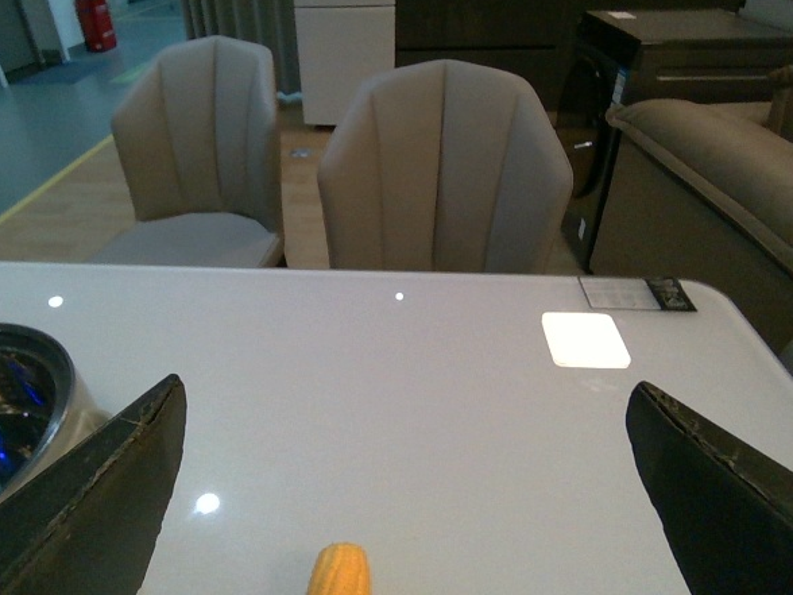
gripper advance needed to reach the corn ... 14.1 centimeters
the corn left or right of hand ... left
Hand cam up/down from the gripper's centerline for the corn ... down
